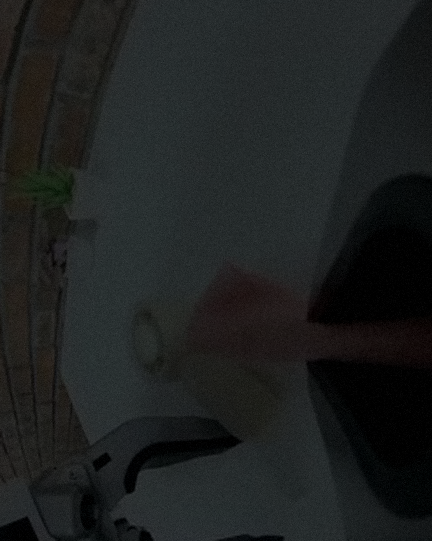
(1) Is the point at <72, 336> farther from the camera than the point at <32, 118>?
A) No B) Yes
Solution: B
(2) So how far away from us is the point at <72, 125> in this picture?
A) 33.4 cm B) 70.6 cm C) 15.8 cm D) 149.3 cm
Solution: A
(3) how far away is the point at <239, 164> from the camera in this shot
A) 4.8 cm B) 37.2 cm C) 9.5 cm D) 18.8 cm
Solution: D
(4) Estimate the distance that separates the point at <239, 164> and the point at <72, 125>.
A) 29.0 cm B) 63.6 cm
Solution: A
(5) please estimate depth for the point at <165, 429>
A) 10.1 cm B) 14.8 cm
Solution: B
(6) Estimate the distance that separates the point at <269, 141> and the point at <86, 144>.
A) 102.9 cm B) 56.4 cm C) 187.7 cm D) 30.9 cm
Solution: D
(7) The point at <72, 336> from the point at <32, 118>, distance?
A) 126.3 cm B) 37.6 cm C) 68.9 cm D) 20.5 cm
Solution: B
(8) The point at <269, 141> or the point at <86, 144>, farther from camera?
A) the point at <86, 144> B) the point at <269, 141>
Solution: A
